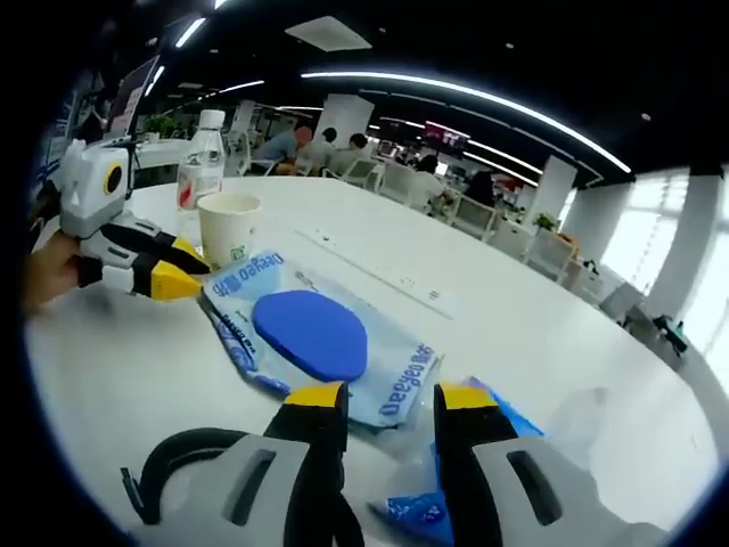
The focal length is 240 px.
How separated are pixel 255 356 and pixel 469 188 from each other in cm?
280.7

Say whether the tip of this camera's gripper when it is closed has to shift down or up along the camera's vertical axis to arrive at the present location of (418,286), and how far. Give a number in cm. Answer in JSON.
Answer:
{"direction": "up", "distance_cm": 4.0}

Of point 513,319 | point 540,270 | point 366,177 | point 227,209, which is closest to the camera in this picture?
point 227,209

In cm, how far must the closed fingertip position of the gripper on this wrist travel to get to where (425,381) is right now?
5.2

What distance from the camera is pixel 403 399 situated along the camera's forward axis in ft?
0.49

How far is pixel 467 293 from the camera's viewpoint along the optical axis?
1.290 ft

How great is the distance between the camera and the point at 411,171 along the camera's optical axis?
2.50 metres

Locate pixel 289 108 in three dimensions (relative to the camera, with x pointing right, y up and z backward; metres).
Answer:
(-2.140, 3.717, -4.106)

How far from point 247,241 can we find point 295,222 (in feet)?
0.73

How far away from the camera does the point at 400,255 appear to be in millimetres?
438

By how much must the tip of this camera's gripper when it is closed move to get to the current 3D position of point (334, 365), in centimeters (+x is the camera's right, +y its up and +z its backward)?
(-5.0, -1.1, -4.0)

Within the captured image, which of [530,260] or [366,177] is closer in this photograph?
[530,260]

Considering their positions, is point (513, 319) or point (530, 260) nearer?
point (513, 319)

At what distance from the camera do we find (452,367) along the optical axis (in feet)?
0.74

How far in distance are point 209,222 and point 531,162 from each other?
597.0 cm

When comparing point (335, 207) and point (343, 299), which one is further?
point (335, 207)

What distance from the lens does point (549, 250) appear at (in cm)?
235.3

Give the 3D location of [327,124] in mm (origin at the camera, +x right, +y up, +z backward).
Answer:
(-1240, 3194, -4272)

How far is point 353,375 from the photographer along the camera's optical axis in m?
0.17

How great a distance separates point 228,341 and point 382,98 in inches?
225.22

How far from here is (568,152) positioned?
3.53 meters

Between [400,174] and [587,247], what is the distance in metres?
3.93

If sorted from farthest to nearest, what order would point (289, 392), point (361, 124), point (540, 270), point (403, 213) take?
point (361, 124)
point (540, 270)
point (403, 213)
point (289, 392)

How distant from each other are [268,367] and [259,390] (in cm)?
1.9

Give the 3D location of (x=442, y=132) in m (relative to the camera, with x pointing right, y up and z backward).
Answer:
(0.837, 2.135, -3.079)

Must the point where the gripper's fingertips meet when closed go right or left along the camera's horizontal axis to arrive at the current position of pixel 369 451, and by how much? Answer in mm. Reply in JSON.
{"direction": "left", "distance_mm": 22}

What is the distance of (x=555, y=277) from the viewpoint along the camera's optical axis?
91.33 inches
